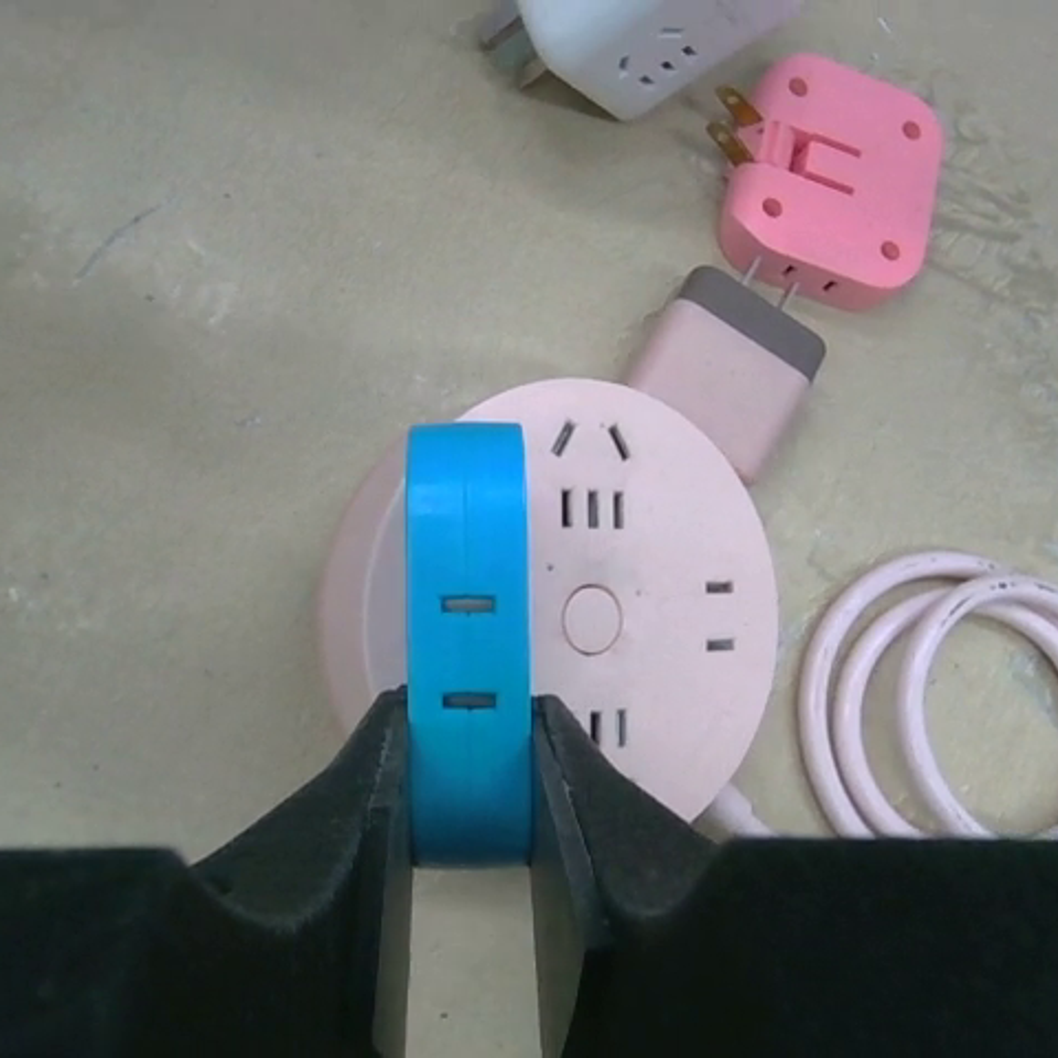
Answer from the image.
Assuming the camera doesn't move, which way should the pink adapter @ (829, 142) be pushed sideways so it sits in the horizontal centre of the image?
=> left
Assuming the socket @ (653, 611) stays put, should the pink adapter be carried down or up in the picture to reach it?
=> down
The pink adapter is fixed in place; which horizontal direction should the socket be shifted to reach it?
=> right
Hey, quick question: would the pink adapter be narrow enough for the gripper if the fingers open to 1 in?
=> No.
